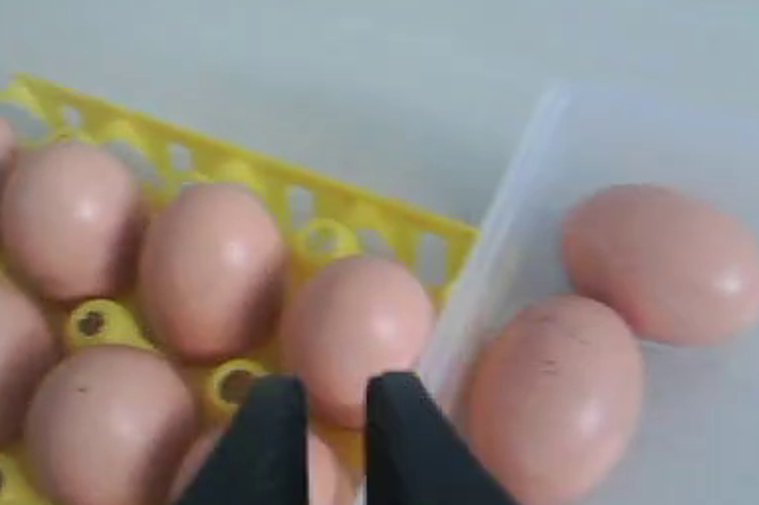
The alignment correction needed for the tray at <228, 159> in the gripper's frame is 2.9 centimeters to the left and 3.1 centimeters down.
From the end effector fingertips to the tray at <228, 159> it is 19.8 centimeters.
